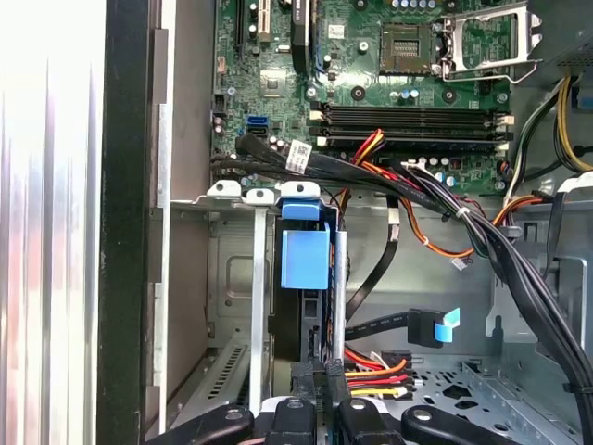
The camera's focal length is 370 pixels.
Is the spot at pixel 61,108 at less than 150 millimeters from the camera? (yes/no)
No.
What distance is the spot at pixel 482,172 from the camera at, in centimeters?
About 30 centimeters from the camera.
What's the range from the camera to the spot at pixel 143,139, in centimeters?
Around 15 centimeters.
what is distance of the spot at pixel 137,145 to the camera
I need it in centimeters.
Looks like 15 centimeters.
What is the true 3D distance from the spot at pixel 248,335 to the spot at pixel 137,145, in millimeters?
approx 213 millimeters
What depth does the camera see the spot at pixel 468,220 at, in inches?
It's about 9 inches away.
